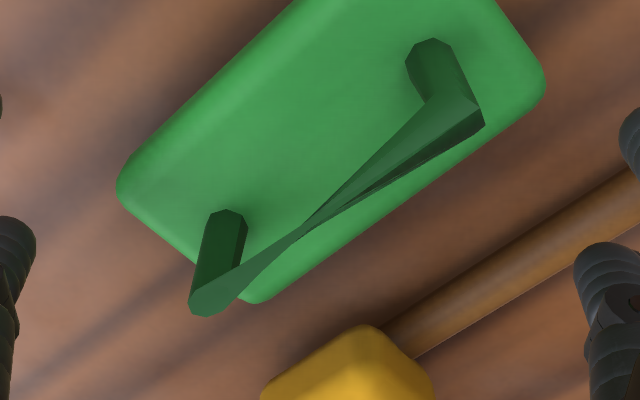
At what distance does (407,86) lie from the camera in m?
0.142

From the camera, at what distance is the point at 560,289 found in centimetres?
20.6

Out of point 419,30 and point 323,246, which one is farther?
point 323,246

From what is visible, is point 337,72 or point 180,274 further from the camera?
point 180,274

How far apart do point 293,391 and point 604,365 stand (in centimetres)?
10.8

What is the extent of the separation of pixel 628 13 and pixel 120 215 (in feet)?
0.527

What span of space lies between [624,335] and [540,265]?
67 millimetres

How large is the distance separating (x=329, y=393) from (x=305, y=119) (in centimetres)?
8.9

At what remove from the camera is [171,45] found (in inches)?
6.35

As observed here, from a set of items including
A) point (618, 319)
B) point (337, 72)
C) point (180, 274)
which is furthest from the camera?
point (180, 274)

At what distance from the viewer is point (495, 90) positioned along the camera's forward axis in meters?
0.143

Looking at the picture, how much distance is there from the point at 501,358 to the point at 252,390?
0.097m

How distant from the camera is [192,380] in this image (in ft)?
0.752

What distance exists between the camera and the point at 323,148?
0.151m

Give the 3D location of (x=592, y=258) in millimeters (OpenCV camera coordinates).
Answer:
(65, 14, 141)

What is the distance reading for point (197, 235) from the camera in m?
0.165

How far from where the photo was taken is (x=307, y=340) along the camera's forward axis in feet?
0.716

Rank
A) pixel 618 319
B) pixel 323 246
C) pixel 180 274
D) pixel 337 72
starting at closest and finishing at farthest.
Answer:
pixel 618 319 < pixel 337 72 < pixel 323 246 < pixel 180 274

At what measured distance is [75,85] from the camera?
167 mm

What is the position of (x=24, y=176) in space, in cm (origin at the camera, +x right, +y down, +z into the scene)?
(-9.2, -0.7, 18.2)

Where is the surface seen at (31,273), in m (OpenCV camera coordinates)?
(-0.099, 0.025, 0.202)

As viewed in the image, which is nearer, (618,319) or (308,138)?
(618,319)

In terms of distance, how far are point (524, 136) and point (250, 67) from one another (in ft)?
0.282
